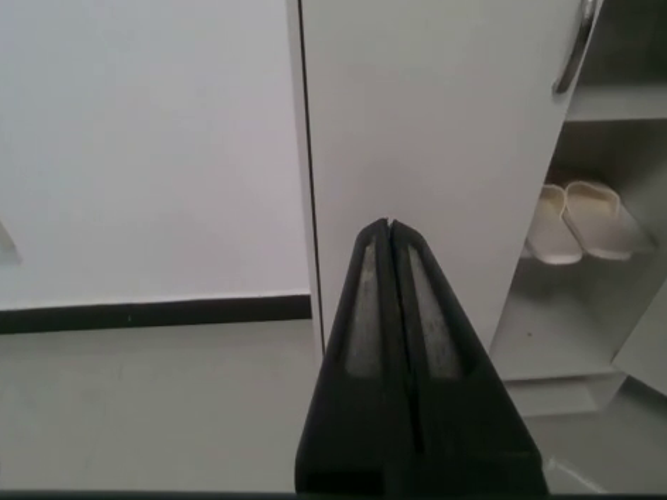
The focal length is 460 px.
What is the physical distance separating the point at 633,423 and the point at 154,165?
93.1 cm

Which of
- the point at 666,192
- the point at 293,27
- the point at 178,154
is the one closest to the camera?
the point at 293,27

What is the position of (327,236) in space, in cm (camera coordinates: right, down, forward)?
(-0.7, -1.4, 48.4)

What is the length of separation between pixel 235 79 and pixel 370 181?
31.8 centimetres

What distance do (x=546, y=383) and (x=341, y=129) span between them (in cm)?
66.8

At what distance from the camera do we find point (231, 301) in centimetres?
92.6

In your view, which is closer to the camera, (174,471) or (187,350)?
(174,471)

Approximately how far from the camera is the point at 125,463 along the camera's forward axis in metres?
0.776

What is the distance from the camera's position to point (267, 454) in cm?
77.8

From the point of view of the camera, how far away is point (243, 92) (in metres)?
0.664

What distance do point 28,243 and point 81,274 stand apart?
0.098m

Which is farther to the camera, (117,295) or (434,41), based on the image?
(117,295)

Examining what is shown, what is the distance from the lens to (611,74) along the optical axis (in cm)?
57.4

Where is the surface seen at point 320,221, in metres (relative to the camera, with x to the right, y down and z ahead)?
(-0.014, -0.029, 0.471)

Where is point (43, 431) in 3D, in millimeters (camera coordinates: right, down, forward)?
(-508, 318, 823)

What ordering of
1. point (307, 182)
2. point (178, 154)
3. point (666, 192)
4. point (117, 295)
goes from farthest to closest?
point (117, 295) → point (178, 154) → point (666, 192) → point (307, 182)

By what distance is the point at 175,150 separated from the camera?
0.718 m

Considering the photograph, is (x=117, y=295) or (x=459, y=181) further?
(x=117, y=295)

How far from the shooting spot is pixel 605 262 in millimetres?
750

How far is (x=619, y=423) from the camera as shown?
80.3 cm

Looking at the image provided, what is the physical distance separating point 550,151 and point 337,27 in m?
0.239

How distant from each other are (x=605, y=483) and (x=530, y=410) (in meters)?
0.152

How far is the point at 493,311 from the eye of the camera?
0.597 m
